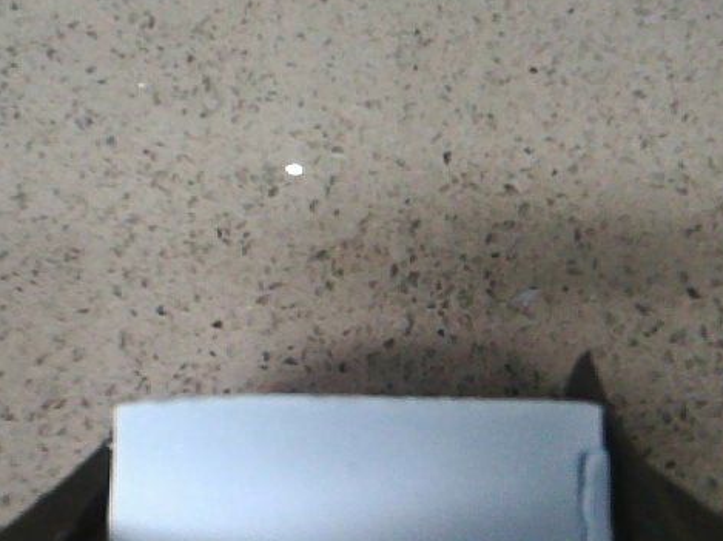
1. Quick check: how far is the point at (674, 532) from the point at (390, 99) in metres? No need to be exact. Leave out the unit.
0.13
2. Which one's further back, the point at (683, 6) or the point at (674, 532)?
point at (683, 6)
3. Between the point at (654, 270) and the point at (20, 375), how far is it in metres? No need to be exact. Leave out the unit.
0.14
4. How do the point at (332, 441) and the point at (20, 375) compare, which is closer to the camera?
point at (332, 441)
